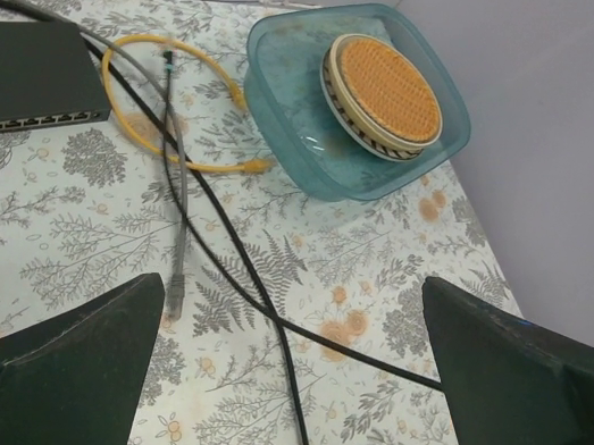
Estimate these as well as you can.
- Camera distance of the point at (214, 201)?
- ~18.9 inches
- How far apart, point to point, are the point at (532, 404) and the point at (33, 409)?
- ~3.5 inches
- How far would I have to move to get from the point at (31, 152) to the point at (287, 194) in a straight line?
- ~10.7 inches
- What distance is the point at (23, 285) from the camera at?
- ~14.1 inches
